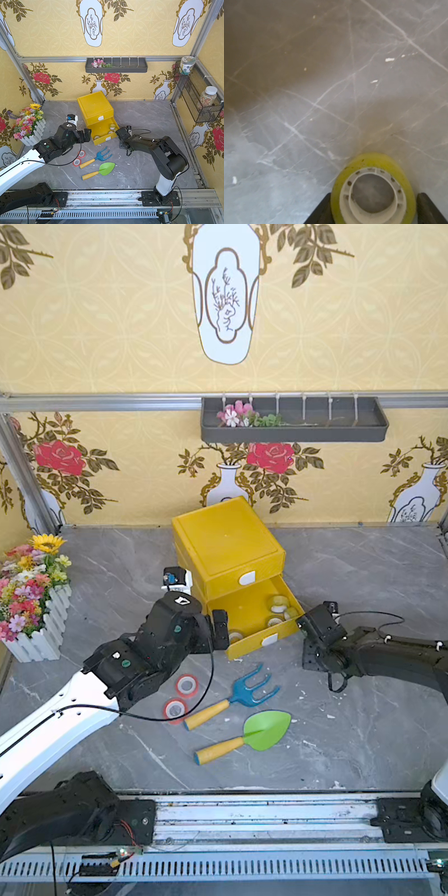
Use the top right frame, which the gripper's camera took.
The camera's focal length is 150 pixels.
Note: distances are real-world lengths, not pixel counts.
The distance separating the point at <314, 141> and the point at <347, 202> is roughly 41mm.
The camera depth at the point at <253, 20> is 122mm.
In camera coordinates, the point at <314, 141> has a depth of 106mm.
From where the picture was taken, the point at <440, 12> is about 89mm away.
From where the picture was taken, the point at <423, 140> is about 87mm away.
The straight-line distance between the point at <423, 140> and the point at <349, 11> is 96mm.
